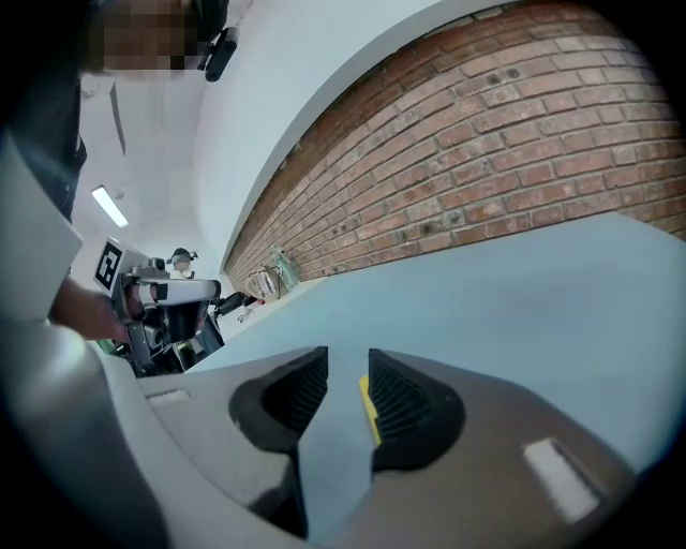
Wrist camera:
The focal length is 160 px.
the surface at (225, 270) range from camera ... 3.03 m
distance camera to the surface at (411, 221) ... 0.52 m
depth of the surface at (438, 183) ... 0.41 m
the surface at (334, 365)–the surface at (411, 221) distance ... 0.48 m
the surface at (334, 365) depth value ... 0.24 m
the surface at (224, 233) distance from viewpoint ... 1.51 m
the surface at (445, 232) depth from viewpoint ... 0.46 m
